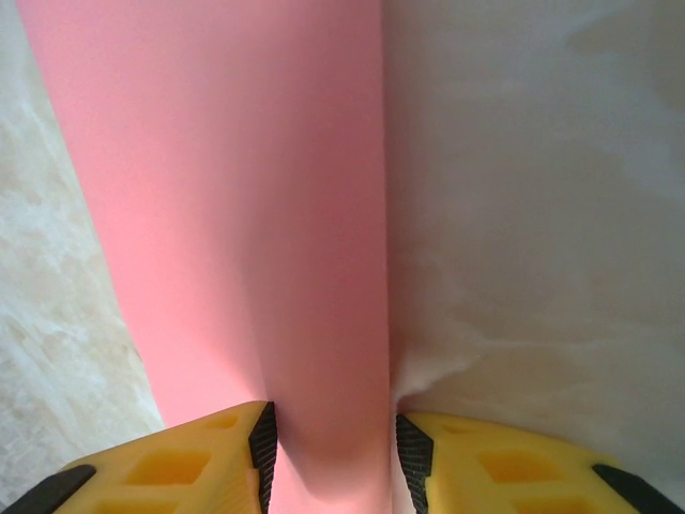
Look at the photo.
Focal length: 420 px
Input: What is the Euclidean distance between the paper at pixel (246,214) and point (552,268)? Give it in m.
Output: 0.05 m
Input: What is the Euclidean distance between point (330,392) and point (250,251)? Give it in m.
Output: 0.03 m
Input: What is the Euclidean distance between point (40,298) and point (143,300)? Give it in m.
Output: 0.07 m
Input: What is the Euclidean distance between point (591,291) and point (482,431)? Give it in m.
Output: 0.03 m
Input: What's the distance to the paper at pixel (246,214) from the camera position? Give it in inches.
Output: 3 in
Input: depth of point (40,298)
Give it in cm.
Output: 16 cm
